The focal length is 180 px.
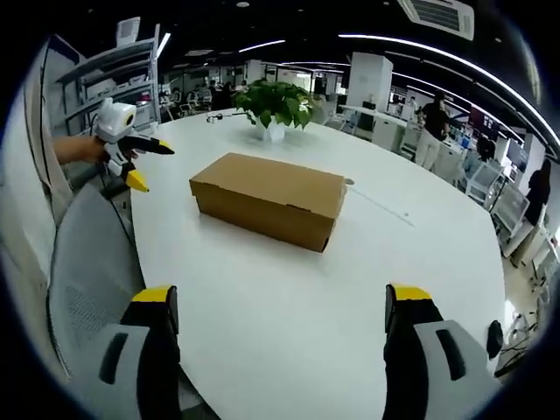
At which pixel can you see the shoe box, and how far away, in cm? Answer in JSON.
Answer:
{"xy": [269, 199], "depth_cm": 30.9}

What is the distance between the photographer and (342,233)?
381 mm

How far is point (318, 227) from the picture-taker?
298 millimetres

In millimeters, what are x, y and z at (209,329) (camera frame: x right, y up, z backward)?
(-103, -177, -210)

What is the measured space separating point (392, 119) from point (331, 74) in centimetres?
377.9

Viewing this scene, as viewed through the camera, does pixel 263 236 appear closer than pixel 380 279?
No

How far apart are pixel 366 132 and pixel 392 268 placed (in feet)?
15.160

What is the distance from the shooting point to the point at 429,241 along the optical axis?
356 mm

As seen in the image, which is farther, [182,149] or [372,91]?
[372,91]

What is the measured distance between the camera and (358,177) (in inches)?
23.24

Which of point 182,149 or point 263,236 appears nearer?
point 263,236

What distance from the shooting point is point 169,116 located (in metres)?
4.041

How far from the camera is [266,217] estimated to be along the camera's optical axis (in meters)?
0.331

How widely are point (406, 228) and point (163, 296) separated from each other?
502 millimetres

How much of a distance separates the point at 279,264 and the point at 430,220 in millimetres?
469

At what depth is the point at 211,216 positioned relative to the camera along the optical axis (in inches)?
15.80

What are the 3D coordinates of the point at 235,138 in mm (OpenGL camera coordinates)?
(-224, 341, -857)

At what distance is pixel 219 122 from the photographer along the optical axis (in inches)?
47.18
